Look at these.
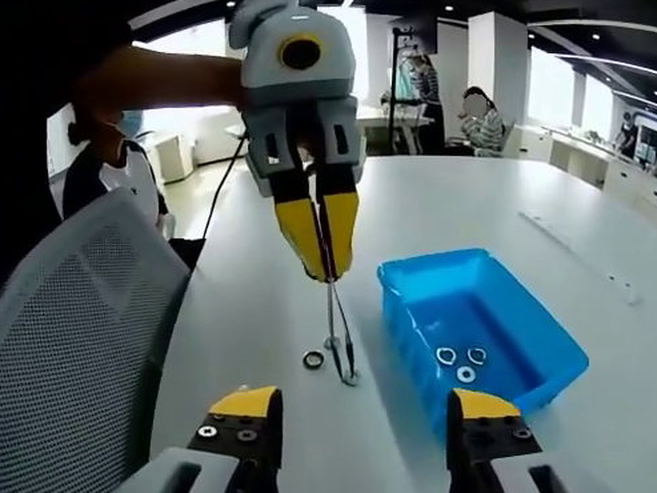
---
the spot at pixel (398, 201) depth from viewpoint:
0.51 meters.
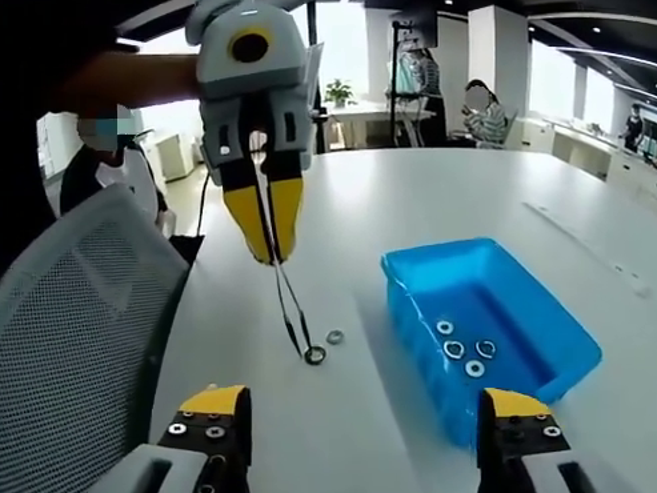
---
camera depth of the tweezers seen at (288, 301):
0.28 meters.
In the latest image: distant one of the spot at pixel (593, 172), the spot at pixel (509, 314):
The spot at pixel (593, 172).
